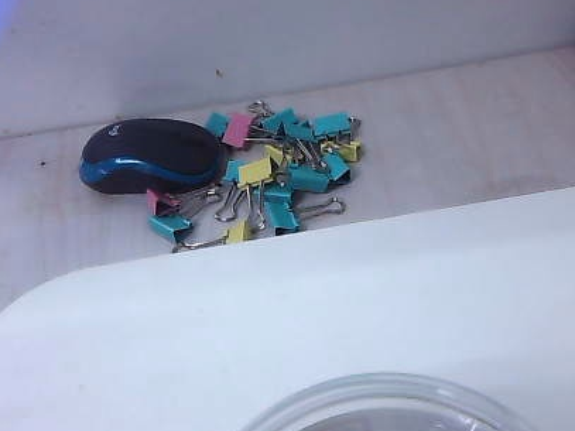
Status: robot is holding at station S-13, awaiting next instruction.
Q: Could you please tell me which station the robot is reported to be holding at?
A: The robot is reported to be holding at station S-13.
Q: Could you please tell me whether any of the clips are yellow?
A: Yes, some are yellow.
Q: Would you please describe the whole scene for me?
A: A black and blue computer mouse lies next to a heap of teal, yellow and pink binder clips on a pale, wood-like surface. In front of them is a smooth white surface, with the rim of a clear, round object at the bottom edge. A plain, light-coloured wall or panel is behind.
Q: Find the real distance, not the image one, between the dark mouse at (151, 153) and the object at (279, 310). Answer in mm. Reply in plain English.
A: Around 192 mm.
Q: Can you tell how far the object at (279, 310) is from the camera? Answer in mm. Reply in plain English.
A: It's about 280 mm away.
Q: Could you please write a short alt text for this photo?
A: A dark computer mouse rests beside a pile of colourful binder clips on a pale surface.
